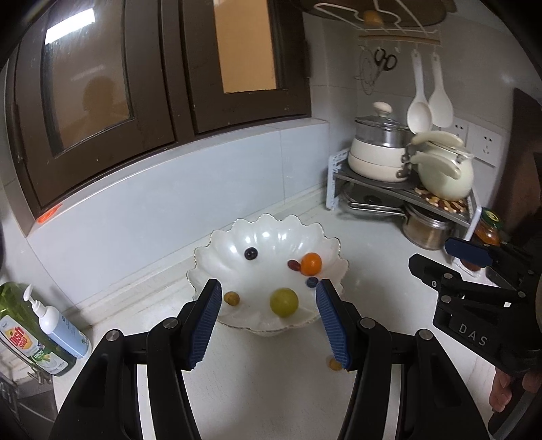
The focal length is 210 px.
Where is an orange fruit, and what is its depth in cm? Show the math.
Pixel: (311, 263)
Edges: (311, 252), (311, 276)
Span in pixels = 276 - 252 = 24 px
Real span ≈ 4.5 cm
Distance = focal length * real span / span in pixels = 210 * 4.5 / 24 = 39.4 cm
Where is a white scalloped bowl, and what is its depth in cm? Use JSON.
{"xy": [279, 242], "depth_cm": 47.0}
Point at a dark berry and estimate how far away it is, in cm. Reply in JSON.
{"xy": [251, 253], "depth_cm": 44.4}
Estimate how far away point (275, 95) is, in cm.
46.5
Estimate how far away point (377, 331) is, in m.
0.065
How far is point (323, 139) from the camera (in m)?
0.547
